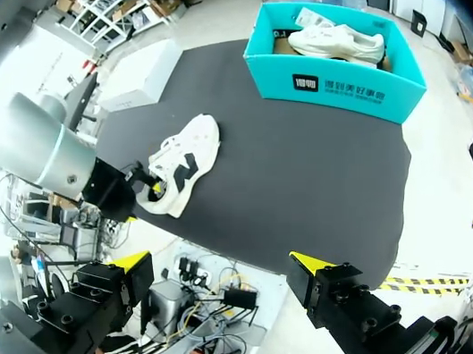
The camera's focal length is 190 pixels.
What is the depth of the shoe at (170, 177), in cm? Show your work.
Real size ≈ 28.0 cm
Edge pixels: (148, 211), (211, 116)
Size in the image = sqrt((211 - 148)^2 + (211 - 116)^2) = 114 px
Distance from the camera = focal length * real size / size in the image = 190 * 28.0 / 114 = 46.7 cm
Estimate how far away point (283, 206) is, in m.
0.40
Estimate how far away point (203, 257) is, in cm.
114.9
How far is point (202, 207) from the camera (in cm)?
47.6
